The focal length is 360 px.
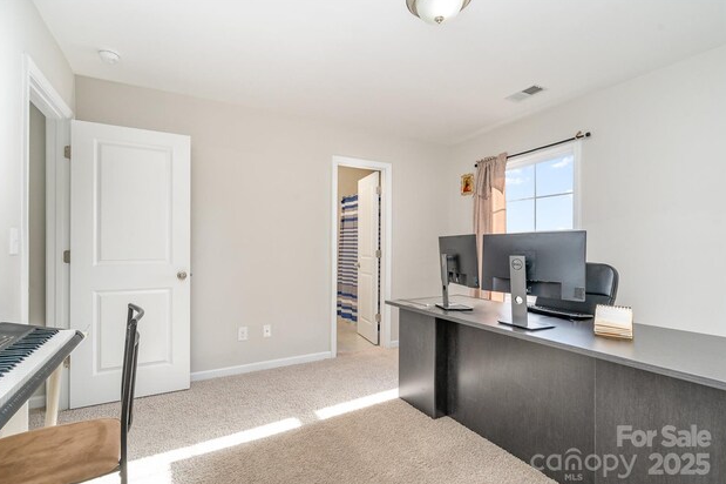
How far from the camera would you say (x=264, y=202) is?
348 cm

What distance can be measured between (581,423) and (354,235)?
4099 millimetres

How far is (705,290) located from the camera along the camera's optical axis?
2.44 m

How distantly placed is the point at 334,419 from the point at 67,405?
1942mm

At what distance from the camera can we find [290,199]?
3.61 m

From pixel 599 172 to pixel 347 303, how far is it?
387 centimetres

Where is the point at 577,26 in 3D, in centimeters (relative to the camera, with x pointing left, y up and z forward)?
(-129, 129, 218)

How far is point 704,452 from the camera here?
1344mm

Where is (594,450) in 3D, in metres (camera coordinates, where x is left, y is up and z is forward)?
(-1.08, -0.97, 1.68)

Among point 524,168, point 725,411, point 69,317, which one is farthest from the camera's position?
point 524,168

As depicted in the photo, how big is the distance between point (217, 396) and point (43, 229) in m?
1.77

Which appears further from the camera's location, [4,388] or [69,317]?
[69,317]

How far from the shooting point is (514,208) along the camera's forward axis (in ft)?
12.8

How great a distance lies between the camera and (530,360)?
1997 millimetres

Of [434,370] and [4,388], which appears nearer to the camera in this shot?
[4,388]

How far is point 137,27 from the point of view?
2.21m

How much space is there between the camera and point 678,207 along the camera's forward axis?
258 cm

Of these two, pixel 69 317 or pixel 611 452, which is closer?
pixel 611 452

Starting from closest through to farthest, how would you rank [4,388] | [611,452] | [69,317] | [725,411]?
[4,388] → [725,411] → [611,452] → [69,317]

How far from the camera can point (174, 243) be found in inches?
115

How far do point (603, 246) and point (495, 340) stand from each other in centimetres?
154

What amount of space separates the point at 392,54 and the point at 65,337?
8.00 ft

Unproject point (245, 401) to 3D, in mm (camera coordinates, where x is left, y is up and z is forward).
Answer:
(898, -1217, 2748)
